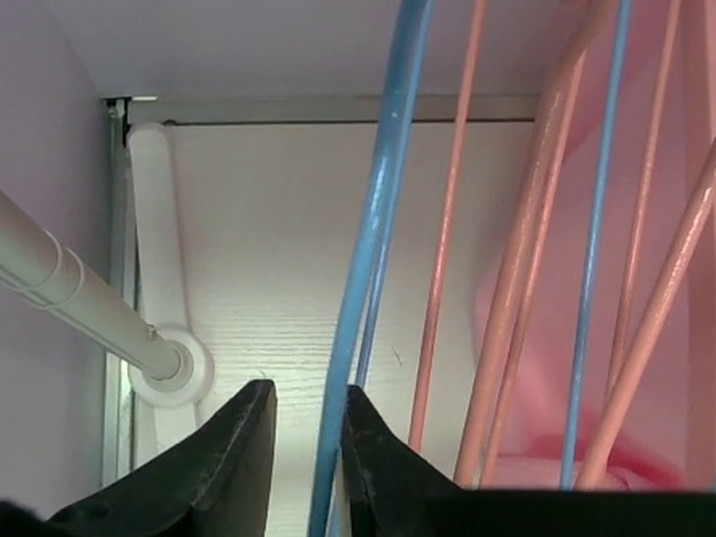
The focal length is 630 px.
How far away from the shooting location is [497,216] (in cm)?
51.3

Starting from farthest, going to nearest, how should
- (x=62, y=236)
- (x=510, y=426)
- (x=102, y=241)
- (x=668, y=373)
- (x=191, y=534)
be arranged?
(x=102, y=241) > (x=510, y=426) > (x=62, y=236) > (x=668, y=373) > (x=191, y=534)

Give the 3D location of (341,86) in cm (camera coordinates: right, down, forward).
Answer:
(-1.4, -14.6, 52.2)

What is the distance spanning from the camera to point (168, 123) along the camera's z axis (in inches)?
20.37

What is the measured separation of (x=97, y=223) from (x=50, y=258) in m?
0.319

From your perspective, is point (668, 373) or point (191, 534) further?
point (668, 373)

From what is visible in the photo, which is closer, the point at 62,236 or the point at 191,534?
the point at 191,534

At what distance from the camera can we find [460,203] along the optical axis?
0.514 meters

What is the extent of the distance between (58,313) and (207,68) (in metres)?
0.326

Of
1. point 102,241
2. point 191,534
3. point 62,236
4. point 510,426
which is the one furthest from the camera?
point 102,241

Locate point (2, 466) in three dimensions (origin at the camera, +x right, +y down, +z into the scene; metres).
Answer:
(-0.186, 0.103, 0.311)

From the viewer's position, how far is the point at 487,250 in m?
0.505

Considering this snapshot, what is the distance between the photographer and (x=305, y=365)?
0.470 metres

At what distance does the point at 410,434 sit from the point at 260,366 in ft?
0.398

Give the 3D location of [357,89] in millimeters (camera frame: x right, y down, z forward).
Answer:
(-1, -145, 528)

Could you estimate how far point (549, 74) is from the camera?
1.707ft

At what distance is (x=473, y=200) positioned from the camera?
0.516m

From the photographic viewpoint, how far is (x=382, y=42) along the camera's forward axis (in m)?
0.476

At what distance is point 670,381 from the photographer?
35.8cm

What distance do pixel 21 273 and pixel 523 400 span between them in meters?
0.361

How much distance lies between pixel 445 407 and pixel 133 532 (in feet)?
1.386

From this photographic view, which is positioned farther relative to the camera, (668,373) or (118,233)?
(118,233)

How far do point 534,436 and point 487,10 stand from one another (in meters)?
0.297
